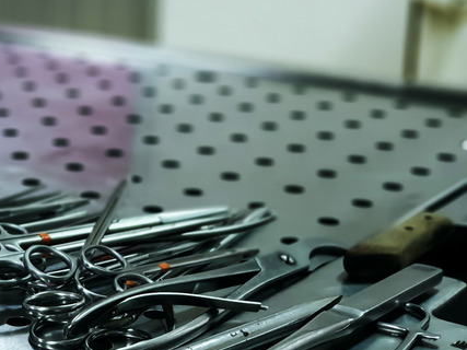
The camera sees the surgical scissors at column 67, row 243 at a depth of 102.5 cm.
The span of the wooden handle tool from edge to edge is 2.8 cm.
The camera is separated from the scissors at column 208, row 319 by 90.8 cm.
